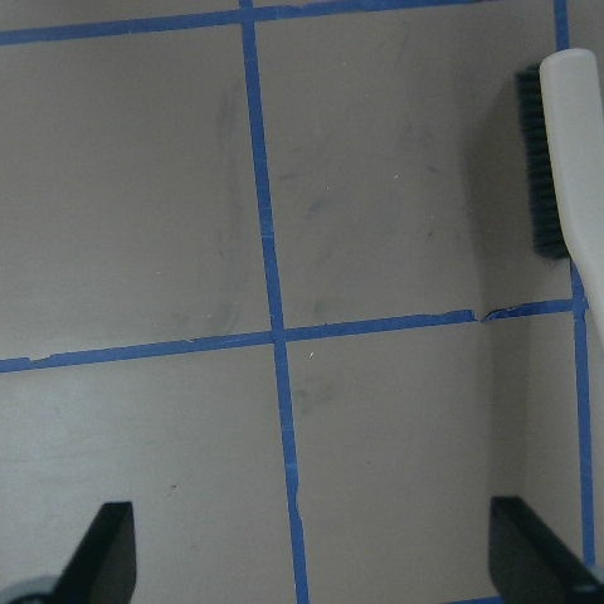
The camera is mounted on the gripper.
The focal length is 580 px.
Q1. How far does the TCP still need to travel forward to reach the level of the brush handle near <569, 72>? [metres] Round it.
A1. 0.25

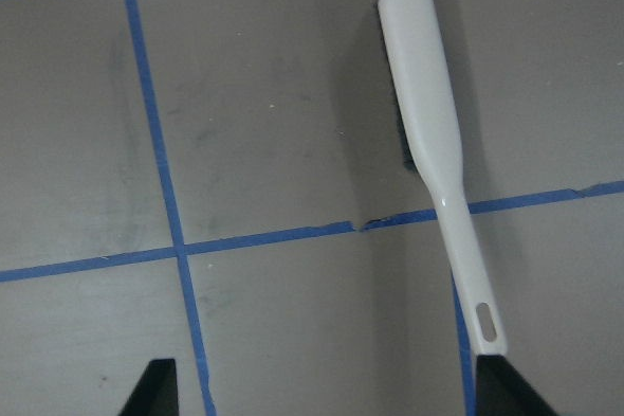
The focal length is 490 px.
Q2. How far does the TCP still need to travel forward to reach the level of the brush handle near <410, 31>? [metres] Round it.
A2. 0.21

